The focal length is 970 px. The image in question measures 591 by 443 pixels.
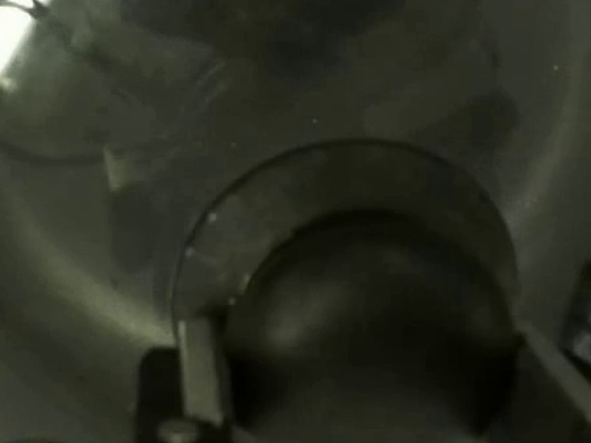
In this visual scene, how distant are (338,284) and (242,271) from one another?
19 mm

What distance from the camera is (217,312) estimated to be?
6.52 inches

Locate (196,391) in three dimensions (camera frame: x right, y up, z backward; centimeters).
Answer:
(-1.4, -2.5, -13.9)

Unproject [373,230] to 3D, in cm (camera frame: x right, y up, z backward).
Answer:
(1.2, -0.2, -15.7)

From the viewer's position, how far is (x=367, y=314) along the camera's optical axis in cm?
15.3

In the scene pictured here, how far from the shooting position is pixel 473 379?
0.159 m

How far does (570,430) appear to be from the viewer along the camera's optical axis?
0.456 feet

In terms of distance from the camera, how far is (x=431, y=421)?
158mm

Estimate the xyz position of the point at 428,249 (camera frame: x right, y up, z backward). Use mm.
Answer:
(21, -5, -158)

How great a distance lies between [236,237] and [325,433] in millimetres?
37

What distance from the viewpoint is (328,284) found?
153 millimetres

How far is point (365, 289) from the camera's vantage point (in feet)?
0.503

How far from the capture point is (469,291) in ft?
0.518

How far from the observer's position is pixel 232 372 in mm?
156
